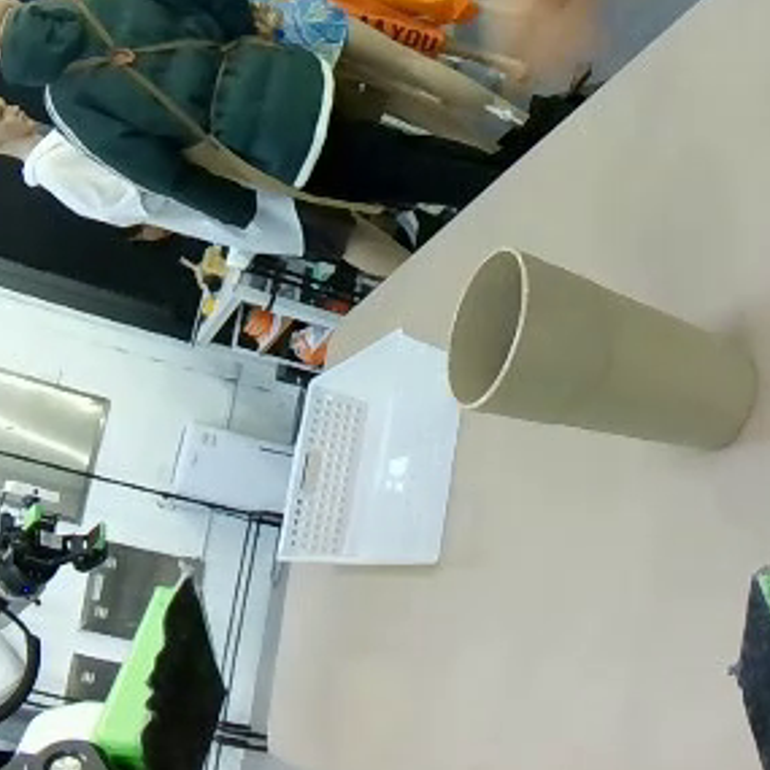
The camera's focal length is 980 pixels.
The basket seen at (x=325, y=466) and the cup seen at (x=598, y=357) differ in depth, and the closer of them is the cup.
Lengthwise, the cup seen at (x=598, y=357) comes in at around 17.1 cm.
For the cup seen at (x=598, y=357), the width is 7.2 cm.
